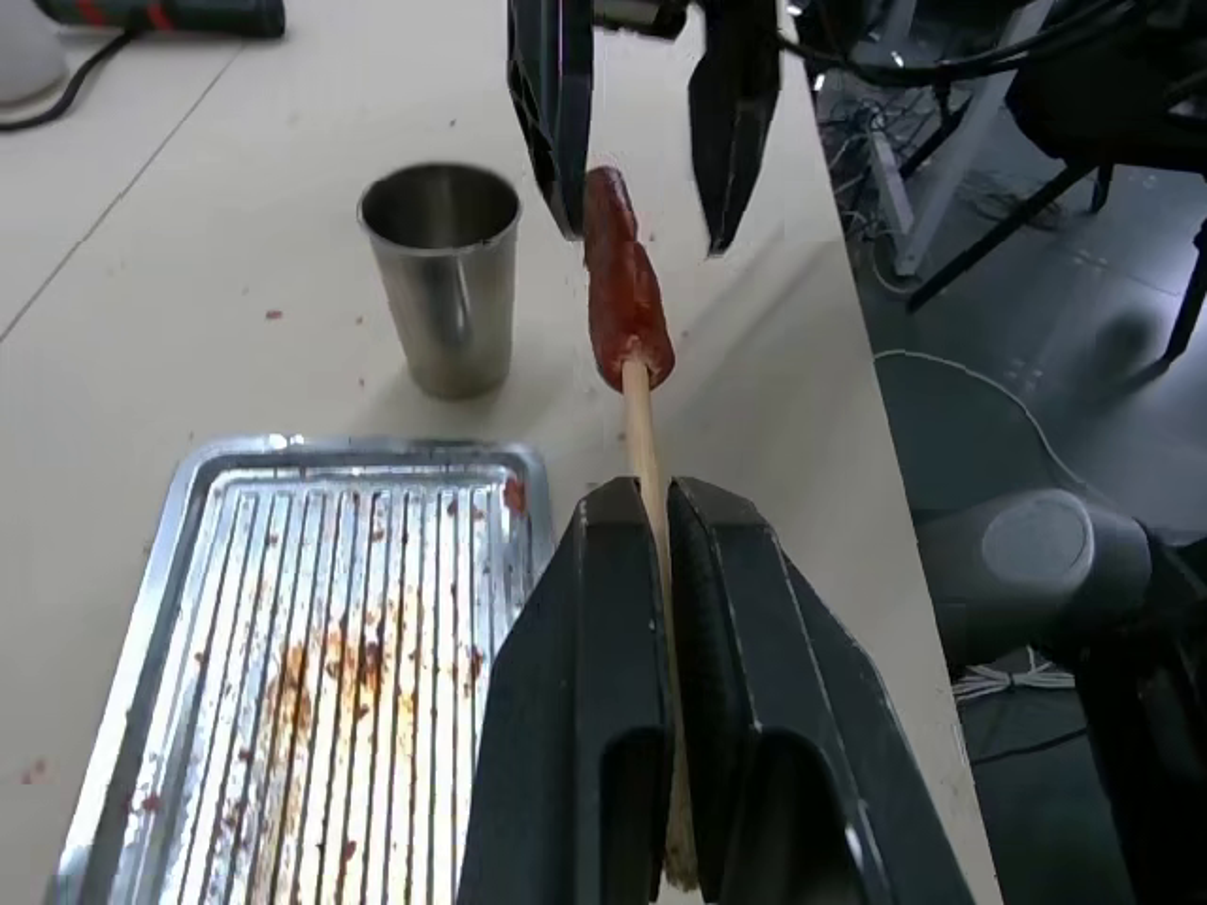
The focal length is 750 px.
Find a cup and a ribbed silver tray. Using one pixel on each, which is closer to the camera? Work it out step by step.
Cup: pixel (438, 221), depth ≈ 30.5 cm
Ribbed silver tray: pixel (332, 594), depth ≈ 25.7 cm
Depths: 25.7 < 30.5
Closer: ribbed silver tray
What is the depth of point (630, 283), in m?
0.152
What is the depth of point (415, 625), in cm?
25.1
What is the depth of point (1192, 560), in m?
0.419
